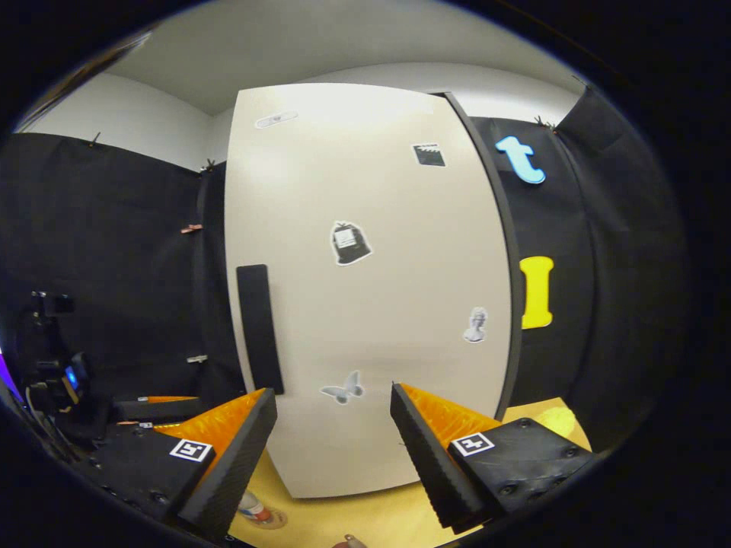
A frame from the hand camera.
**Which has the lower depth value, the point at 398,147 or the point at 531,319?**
point at 398,147

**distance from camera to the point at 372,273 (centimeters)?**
29.4

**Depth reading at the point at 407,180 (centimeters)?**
29.6

